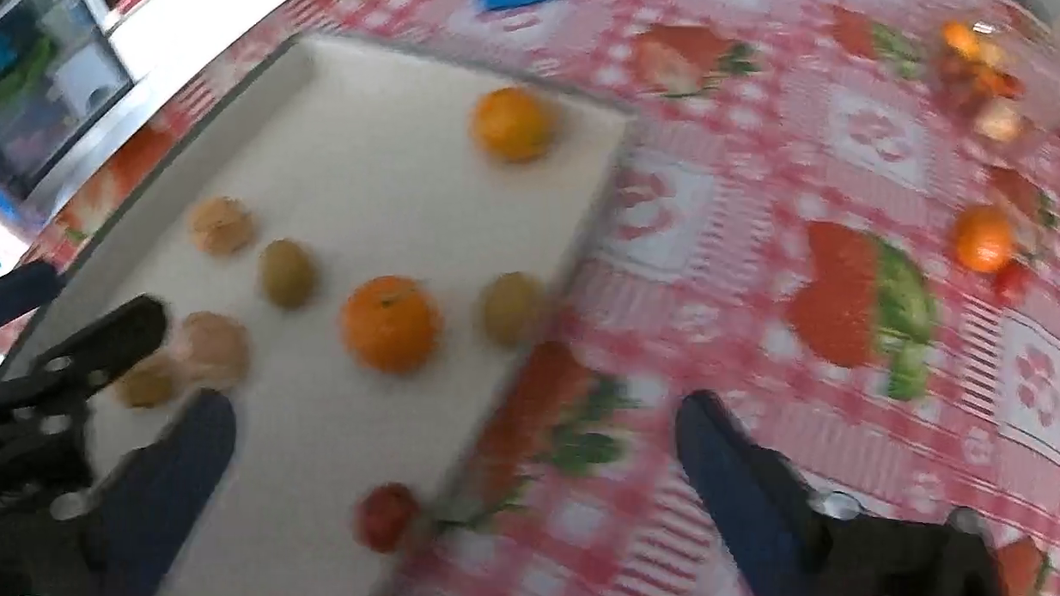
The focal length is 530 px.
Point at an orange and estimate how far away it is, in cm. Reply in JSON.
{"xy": [388, 321], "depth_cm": 17.7}
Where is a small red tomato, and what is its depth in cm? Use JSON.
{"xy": [388, 511], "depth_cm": 15.1}
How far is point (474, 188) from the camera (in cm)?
24.5
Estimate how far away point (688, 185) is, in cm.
23.2
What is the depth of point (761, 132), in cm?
24.5
